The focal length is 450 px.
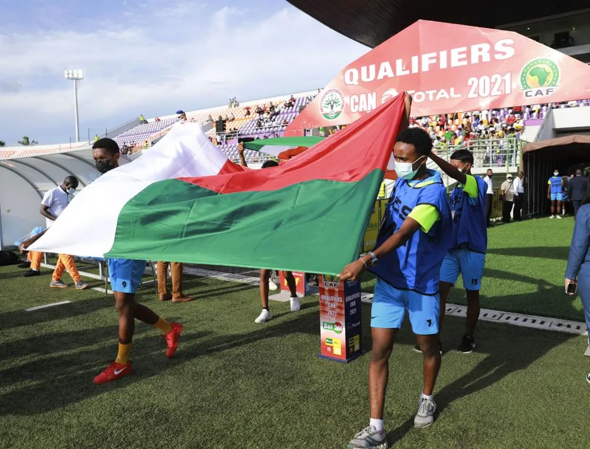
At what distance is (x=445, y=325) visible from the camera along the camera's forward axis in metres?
5.07

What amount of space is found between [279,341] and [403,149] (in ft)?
8.68

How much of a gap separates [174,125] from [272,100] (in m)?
38.1

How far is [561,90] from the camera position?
4387 mm

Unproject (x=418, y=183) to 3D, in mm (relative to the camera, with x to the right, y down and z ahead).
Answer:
(763, -251, 2781)

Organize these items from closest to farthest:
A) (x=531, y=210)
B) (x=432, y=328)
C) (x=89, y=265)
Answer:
(x=432, y=328), (x=89, y=265), (x=531, y=210)

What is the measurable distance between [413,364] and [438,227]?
67.7 inches

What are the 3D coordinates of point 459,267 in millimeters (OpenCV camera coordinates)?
(1521, 399, 4172)

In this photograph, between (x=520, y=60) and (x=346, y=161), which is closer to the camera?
(x=346, y=161)

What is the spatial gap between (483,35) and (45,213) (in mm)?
7256

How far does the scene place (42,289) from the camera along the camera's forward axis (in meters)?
7.45

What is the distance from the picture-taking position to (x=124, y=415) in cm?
323

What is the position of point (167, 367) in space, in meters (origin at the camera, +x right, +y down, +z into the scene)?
(-1.16, 1.29, 4.09)

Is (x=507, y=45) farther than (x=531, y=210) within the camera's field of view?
No

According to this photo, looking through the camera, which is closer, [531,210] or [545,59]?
[545,59]

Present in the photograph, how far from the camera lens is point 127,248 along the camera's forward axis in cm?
355

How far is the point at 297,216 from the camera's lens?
120 inches

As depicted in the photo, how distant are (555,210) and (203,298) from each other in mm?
19314

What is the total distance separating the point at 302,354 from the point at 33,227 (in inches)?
426

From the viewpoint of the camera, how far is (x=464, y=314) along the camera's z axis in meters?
5.46

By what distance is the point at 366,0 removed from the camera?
35438 mm

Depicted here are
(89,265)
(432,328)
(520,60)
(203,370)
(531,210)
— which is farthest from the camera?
(531,210)

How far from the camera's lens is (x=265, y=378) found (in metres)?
3.79
